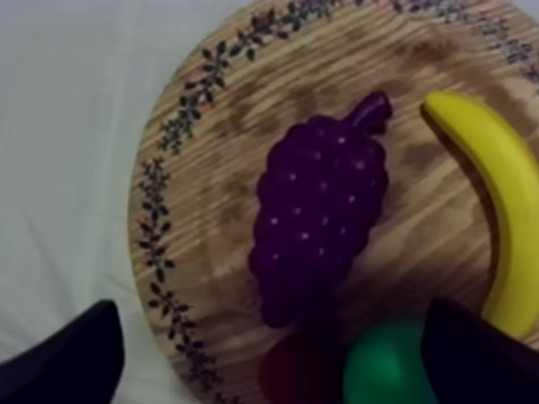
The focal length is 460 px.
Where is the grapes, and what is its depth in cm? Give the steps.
Position in the image: (321, 218)
Edges: (258, 201), (379, 216)
Apparent size = sqrt((379 - 258)^2 + (216 - 201)^2) = 122 px
Physical size: about 6.5 cm
Depth = focal length * physical size / apparent size = 460 * 6.5 / 122 = 24.5 cm
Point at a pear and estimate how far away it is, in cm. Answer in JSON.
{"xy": [387, 370], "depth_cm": 21.2}
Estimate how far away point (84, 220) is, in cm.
33.3
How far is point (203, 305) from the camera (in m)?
0.296
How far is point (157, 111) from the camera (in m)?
0.297
